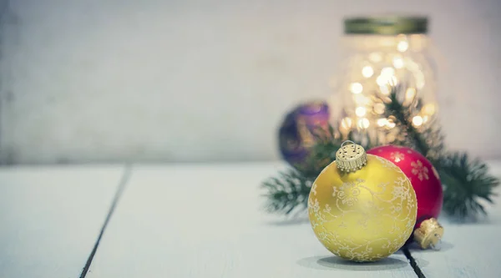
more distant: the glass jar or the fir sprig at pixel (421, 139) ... the glass jar
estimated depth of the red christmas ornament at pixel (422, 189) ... 66 cm
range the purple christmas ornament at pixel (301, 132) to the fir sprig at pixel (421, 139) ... 18 cm
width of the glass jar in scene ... 10 cm
